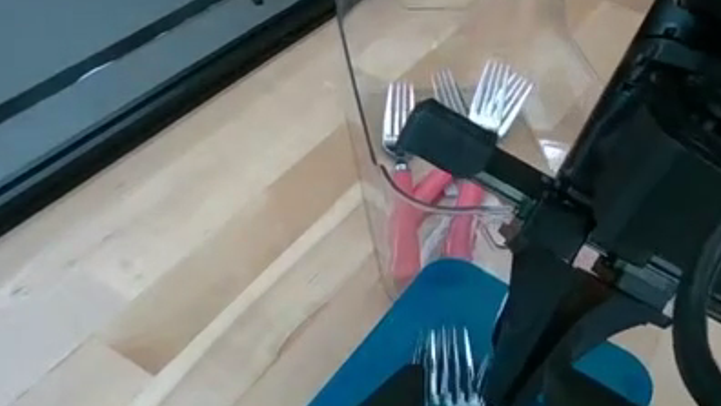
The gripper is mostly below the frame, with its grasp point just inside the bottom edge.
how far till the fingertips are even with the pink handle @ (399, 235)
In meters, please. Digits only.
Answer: 0.280
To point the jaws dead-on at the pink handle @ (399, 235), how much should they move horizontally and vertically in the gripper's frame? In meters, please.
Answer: left 0.030, down 0.048
